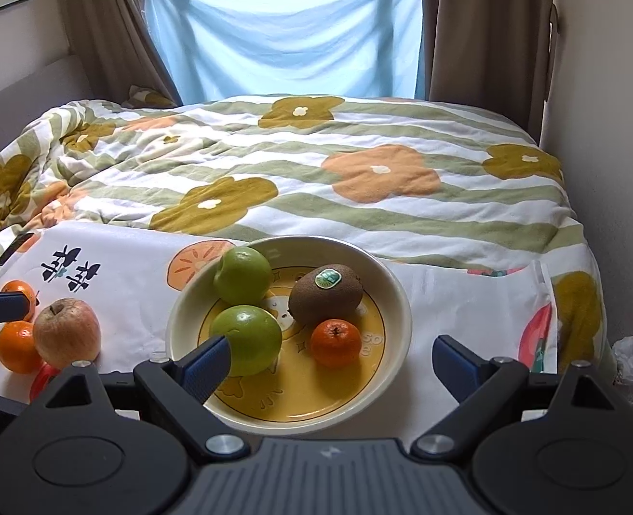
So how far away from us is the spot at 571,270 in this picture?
The range from the camera to the spot at 571,270 is 51.1 centimeters.
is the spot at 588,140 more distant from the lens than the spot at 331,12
nope
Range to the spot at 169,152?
The depth of the spot at 169,152 is 104.9 centimeters.
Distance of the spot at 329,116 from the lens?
The estimated depth of the spot at 329,116 from the camera is 109.4 centimeters.
